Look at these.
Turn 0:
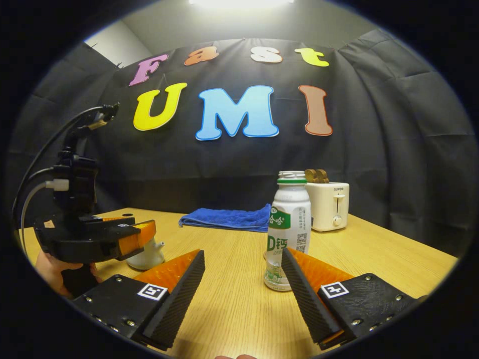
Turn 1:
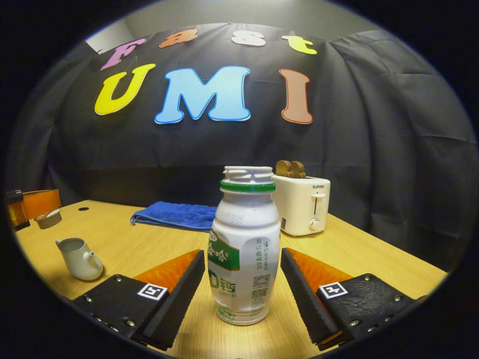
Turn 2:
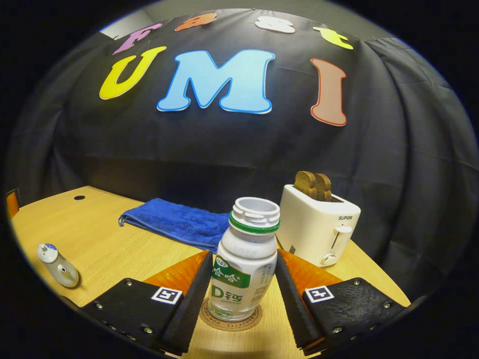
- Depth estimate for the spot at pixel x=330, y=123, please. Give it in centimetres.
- Its depth is about 41.4 centimetres.
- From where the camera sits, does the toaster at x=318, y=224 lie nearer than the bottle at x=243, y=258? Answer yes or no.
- No.
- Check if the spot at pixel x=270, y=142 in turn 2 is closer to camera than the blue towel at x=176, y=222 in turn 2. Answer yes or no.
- No.
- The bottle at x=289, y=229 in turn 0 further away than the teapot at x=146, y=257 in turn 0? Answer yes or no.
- No.
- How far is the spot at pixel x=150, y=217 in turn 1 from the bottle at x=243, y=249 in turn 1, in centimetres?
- That's roughly 43.5 centimetres.
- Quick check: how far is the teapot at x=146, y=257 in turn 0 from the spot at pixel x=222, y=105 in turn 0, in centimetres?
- The distance is about 70.7 centimetres.
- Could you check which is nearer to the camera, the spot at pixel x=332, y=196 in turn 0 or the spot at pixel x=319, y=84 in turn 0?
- the spot at pixel x=332, y=196 in turn 0
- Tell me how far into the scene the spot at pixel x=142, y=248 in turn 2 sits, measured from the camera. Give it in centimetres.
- Roughly 27.6 centimetres.
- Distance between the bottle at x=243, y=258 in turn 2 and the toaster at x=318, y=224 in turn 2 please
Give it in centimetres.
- Roughly 20.3 centimetres in a straight line.
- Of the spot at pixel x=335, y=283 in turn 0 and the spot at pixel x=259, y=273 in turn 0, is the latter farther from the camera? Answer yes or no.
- Yes.
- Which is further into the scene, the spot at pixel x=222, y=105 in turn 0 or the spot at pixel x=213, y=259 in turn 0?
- Probably the spot at pixel x=222, y=105 in turn 0.
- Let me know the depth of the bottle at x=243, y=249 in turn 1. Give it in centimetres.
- Approximately 8.8 centimetres.
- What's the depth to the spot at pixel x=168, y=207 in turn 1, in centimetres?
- 51.9 centimetres.
